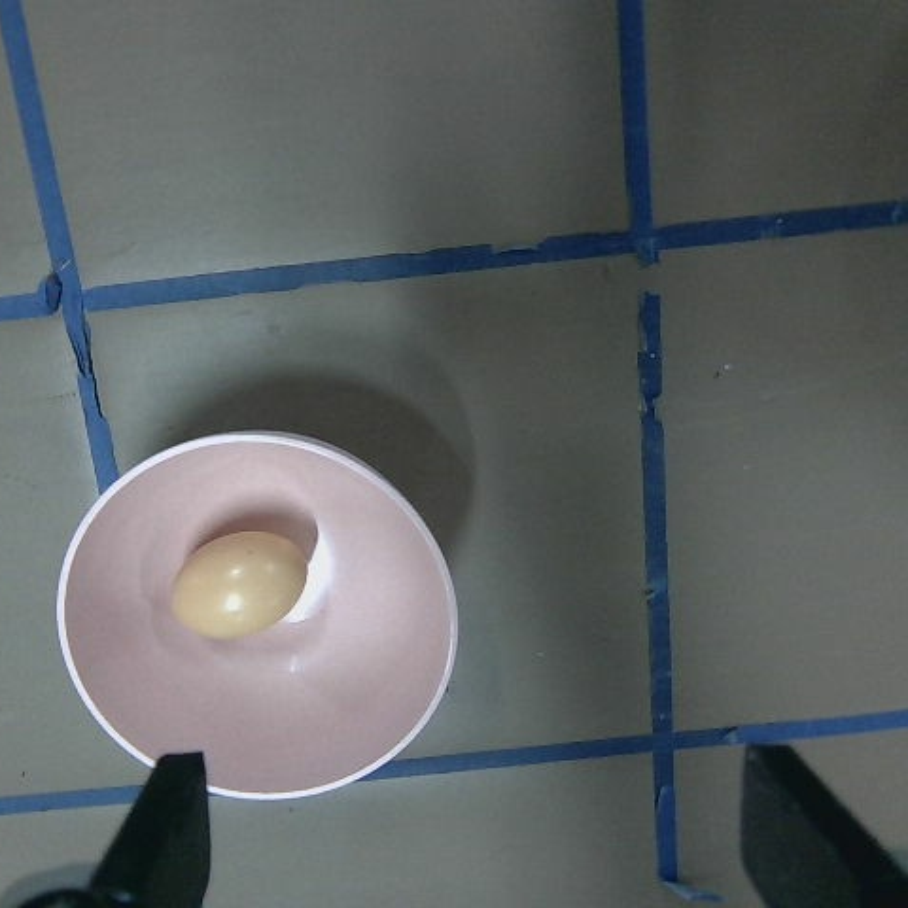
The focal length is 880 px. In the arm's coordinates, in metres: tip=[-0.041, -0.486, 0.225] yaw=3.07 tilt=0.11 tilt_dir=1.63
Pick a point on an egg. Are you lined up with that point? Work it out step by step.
Egg: pixel (241, 581)
Going straight down, the gripper lands at: (424, 472)
Offset right in the image ≈ -0.076 m
Offset up in the image ≈ -0.035 m
Image right, in the arm's axes = (cos(yaw), sin(yaw)) = (cos(3.07), sin(3.07)) = (-0.997, 0.072)
Image up, in the arm's axes = (-sin(yaw), cos(yaw)) = (-0.072, -0.997)
Move = offset right × image right + offset up × image up = -0.076 × (-0.997, 0.072) + (-0.035) × (-0.072, -0.997) = (0.078, 0.029) m
New position = tip + move = (-0.041, -0.486) + (0.078, 0.029) = (0.037, -0.457) m
Distance to move = √(0.078² + 0.029²) = 0.083 m
Lined up (within 0.02 m)? 0.083 ≥ 0.02, so no
